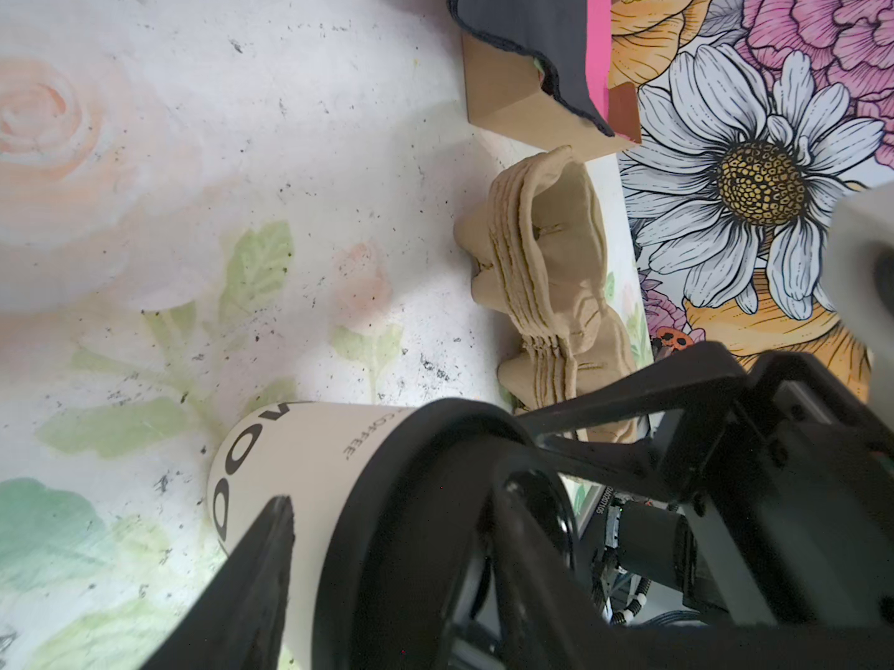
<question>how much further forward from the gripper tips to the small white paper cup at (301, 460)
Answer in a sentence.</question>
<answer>Looking down the gripper's axis, the fingertips are behind the small white paper cup at (301, 460) by 2.9 cm.</answer>
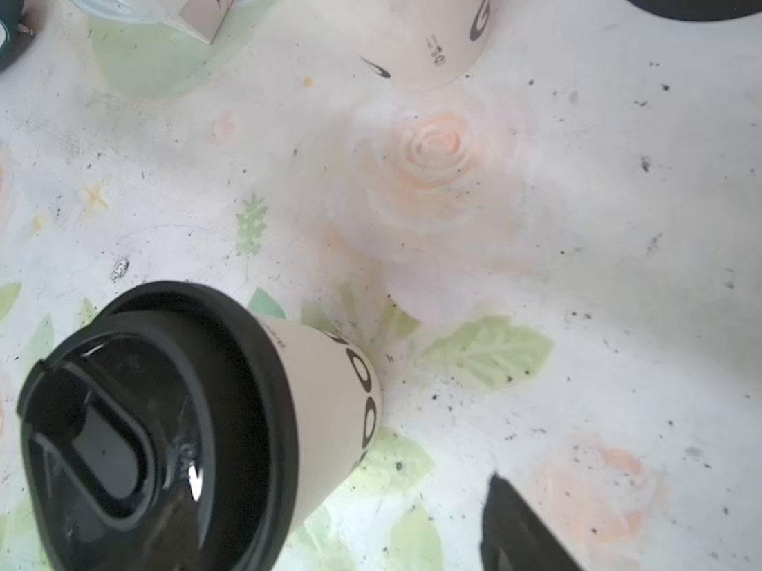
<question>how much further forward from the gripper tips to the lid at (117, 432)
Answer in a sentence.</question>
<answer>Looking down the gripper's axis, the fingertips are behind the lid at (117, 432) by 2.4 cm.</answer>
